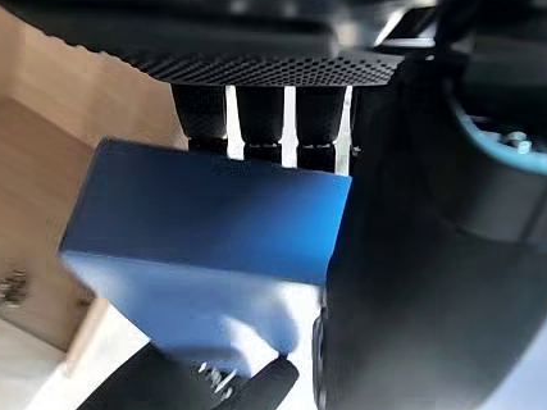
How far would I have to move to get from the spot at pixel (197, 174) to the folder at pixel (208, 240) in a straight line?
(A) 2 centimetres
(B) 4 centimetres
A
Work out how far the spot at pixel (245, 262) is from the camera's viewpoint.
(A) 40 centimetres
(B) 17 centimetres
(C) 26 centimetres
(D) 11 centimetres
D
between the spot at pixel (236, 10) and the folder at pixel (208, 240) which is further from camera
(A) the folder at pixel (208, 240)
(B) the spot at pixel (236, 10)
A
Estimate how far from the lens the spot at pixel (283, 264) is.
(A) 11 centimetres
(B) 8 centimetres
A
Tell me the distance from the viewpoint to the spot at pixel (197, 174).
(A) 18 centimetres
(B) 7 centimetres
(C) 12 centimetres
C
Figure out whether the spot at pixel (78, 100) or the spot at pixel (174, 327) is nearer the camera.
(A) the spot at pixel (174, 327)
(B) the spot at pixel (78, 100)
A
